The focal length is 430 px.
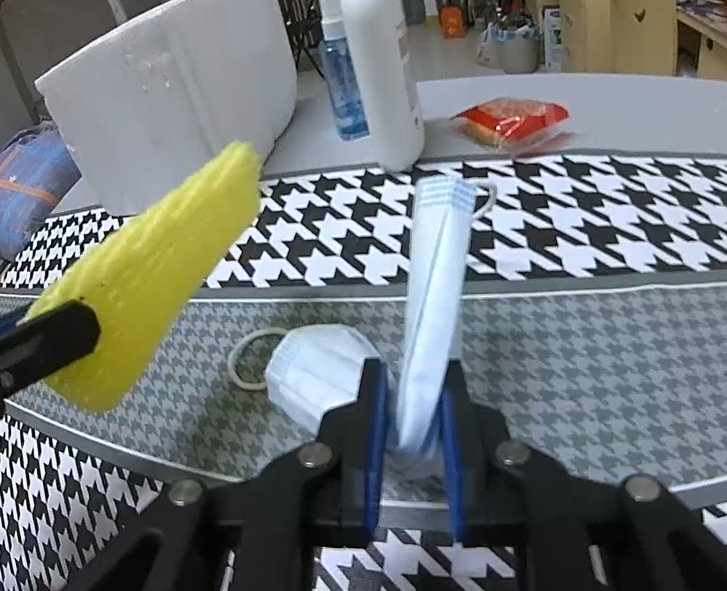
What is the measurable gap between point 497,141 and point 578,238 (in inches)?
4.14

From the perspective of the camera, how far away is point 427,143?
0.315 metres

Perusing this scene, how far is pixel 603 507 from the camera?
0.063 metres

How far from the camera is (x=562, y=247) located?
21.4 cm

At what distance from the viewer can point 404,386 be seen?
0.351ft

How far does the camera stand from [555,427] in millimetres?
153

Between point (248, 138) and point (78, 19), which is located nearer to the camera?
point (248, 138)

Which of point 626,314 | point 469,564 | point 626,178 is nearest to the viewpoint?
point 469,564

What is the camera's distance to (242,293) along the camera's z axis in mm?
249

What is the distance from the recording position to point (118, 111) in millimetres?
266

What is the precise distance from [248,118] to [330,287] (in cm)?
17.8

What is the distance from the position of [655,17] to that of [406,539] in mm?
1057

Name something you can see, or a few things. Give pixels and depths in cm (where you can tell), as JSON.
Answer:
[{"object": "yellow net", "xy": [156, 274]}, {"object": "folded light blue face mask", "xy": [434, 289], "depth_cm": 11.6}]

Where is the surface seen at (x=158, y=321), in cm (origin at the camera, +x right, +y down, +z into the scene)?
(-7.4, 1.0, 14.3)

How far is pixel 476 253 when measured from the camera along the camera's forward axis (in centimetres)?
22.6

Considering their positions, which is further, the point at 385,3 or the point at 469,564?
the point at 385,3

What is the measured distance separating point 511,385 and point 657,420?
0.066 metres

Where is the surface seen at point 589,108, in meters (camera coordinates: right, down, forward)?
(0.190, -0.158, 0.305)
